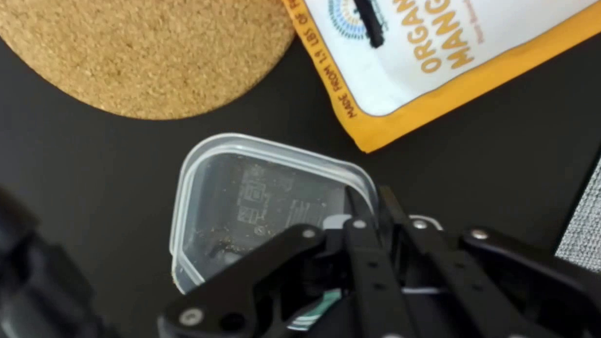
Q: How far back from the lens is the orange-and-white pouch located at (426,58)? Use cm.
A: 18.4 centimetres
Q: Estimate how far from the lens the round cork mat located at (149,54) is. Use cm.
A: 19.7 centimetres
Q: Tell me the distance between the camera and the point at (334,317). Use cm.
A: 8.7 centimetres
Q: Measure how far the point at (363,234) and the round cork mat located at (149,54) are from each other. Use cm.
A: 15.4 centimetres
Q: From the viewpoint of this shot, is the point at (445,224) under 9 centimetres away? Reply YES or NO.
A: NO
